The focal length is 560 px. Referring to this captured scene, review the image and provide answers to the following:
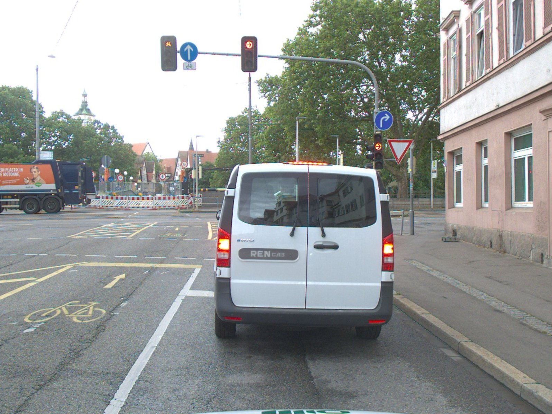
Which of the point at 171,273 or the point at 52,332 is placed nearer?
the point at 52,332

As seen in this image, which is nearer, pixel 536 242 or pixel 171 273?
pixel 171 273

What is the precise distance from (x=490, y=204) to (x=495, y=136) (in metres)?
1.86

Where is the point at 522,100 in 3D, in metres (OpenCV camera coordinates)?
(5.65, -2.33, 12.76)

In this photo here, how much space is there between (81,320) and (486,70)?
1252cm

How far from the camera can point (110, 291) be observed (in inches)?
350

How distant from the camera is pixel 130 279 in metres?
10.2

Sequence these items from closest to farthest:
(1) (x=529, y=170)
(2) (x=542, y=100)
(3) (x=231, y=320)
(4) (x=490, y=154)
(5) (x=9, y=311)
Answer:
(3) (x=231, y=320) < (5) (x=9, y=311) < (2) (x=542, y=100) < (1) (x=529, y=170) < (4) (x=490, y=154)

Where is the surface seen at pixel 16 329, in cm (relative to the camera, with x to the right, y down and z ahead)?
(-298, 134, 641)

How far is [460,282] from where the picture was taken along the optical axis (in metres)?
10.1

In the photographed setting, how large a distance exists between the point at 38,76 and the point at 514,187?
41.6m

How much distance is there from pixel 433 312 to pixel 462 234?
36.6ft

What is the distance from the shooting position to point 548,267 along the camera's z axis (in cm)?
1141

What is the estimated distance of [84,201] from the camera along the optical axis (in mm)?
39691

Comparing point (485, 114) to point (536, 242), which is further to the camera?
point (485, 114)

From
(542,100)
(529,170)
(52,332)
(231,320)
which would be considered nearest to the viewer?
(231,320)

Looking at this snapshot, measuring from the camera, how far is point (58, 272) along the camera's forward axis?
35.1ft

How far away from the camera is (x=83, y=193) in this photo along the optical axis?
39.5 m

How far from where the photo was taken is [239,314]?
535 cm

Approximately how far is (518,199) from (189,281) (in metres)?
8.65

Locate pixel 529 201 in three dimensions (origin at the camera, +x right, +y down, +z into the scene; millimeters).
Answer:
(6011, -124, 13224)

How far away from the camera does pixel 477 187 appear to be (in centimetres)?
1620

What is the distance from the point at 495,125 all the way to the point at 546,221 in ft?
12.2
